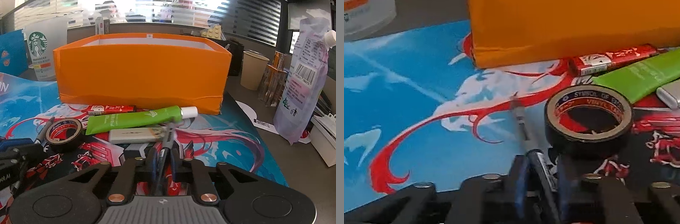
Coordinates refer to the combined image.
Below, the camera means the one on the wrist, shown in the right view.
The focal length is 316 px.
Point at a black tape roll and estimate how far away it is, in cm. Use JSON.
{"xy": [589, 121], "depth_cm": 20.6}
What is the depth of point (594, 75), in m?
0.252
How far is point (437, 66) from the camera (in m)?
0.272
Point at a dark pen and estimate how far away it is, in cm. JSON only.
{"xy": [522, 123], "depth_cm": 20.8}
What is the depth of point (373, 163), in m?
0.177
